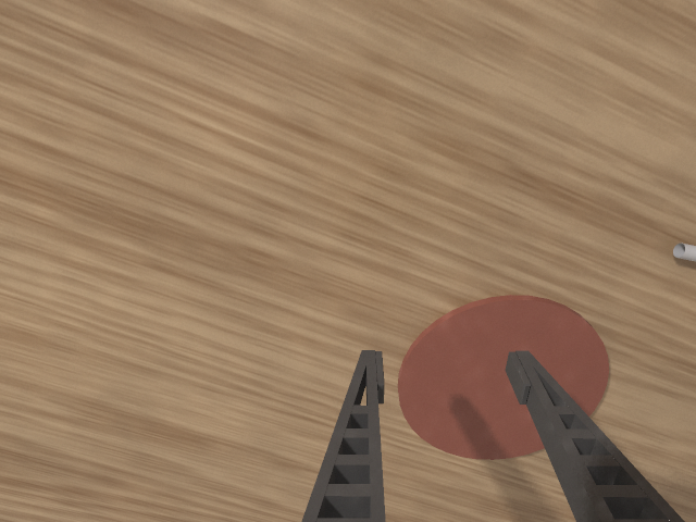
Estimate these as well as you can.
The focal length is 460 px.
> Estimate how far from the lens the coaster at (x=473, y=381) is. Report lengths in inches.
8.5 inches
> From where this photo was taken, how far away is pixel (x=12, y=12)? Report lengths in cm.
15.2 centimetres
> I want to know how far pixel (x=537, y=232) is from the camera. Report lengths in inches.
7.3 inches
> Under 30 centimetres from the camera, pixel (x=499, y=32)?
yes
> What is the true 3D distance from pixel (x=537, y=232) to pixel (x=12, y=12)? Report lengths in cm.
20.3 centimetres
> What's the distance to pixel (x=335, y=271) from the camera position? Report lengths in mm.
194 millimetres
